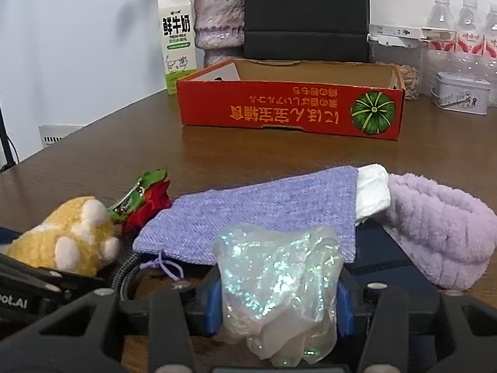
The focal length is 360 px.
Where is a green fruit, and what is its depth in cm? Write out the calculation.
Position in the image: (372, 112)
Endpoints: (355, 100), (390, 123)
Apparent size = √((390 - 355)² + (123 - 100)²) = 42 px
Real size ≈ 5.6 cm
Depth = focal length · real size / apparent size = 360 · 5.6 / 42 = 48.0 cm
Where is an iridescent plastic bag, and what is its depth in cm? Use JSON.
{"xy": [277, 278], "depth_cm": 11.5}
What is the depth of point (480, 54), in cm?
61.2
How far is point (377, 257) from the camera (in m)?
0.204
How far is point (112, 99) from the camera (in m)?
1.017
